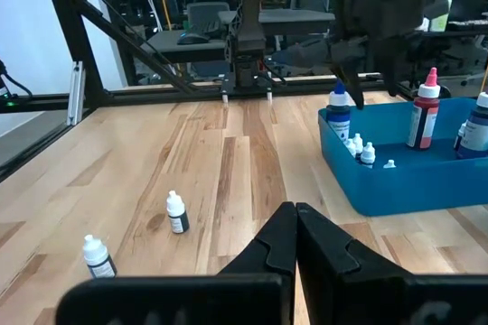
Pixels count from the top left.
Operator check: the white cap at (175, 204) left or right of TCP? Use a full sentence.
The white cap at (175, 204) lies to the gripper's left.

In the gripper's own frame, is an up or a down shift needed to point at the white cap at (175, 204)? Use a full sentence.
In the gripper frame, pointing straight at the white cap at (175, 204) requires the gripper to move down.

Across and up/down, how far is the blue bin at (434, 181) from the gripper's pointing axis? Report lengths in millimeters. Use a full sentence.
The sideways and vertical offset from the gripper's axis to the blue bin at (434, 181) is 162 mm right and 69 mm down.

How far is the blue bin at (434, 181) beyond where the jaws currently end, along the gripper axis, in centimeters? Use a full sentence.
The forward distance from the fingertips along the gripper's axis to the blue bin at (434, 181) is 18.3 cm.

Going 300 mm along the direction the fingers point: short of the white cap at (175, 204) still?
No.

